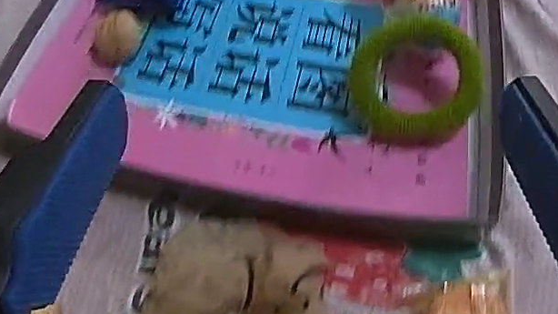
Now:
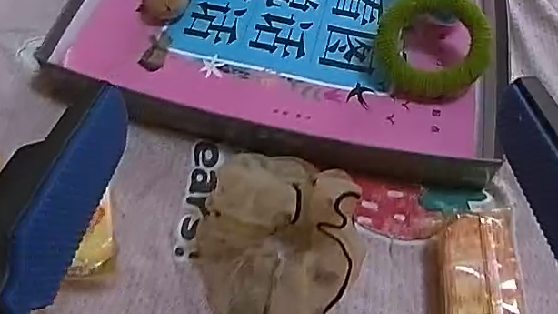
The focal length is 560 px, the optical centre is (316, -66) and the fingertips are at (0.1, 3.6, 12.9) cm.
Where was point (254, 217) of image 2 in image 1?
[203, 299]
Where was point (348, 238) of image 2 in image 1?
out of view
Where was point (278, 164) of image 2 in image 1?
[237, 229]
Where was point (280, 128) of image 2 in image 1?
[241, 186]
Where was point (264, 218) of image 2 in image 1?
[213, 302]
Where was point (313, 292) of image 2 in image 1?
out of view
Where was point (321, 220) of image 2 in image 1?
[278, 303]
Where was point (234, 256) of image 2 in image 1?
out of view
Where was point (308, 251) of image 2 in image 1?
out of view
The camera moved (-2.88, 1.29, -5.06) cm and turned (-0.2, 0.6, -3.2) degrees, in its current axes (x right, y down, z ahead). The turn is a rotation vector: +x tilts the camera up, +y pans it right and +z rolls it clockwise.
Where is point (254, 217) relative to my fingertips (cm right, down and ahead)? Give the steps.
Match in image 1: (203, 299)
Lens distortion: too large to triangulate
Depth ≈ 24.7 cm
Right of the camera ≈ -3.0 cm
Down from the camera ≈ 13.7 cm
Offset = (right, down, depth) - fingertips = (-3.0, 13.7, 24.7) - (0.1, 3.6, 12.9) = (-3.1, 10.1, 11.8) cm
Would the fingertips close on that exact spot? no
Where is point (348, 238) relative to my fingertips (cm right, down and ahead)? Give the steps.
Match in image 1: out of view, so can't triangulate
Depth ≈ 24.5 cm
Right of the camera ≈ 1.6 cm
Down from the camera ≈ 14.9 cm
Offset = (right, down, depth) - fingertips = (1.6, 14.9, 24.5) - (0.1, 3.6, 12.9) = (1.5, 11.3, 11.6) cm
Would the fingertips close on that exact spot? no
